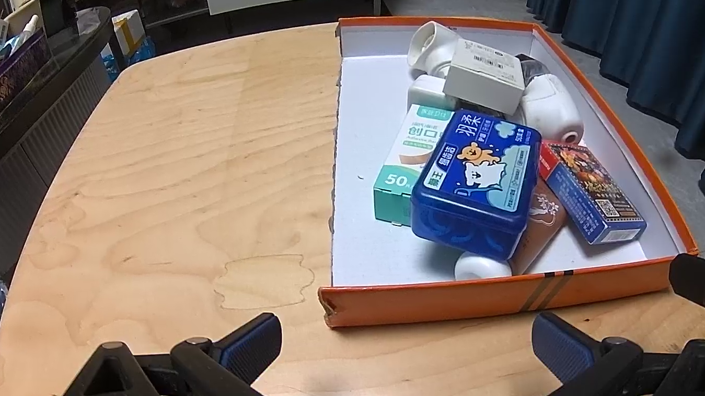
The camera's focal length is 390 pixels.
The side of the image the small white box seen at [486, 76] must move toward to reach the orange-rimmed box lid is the left.
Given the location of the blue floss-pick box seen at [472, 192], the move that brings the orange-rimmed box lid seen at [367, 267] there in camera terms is 2 inches to the right, 2 inches up and 2 inches back.
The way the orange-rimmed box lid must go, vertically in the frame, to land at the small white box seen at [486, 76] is up.
